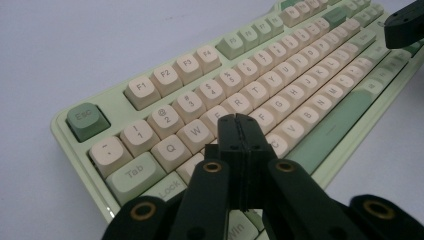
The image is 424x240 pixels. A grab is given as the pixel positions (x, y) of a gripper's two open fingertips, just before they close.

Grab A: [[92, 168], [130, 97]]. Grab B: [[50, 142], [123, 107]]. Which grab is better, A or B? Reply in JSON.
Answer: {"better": "B", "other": "slips"}

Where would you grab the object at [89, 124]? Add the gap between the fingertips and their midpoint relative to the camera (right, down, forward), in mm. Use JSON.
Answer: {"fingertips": [[54, 140], [117, 106]], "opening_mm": 39, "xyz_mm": [-75, 1, 130]}

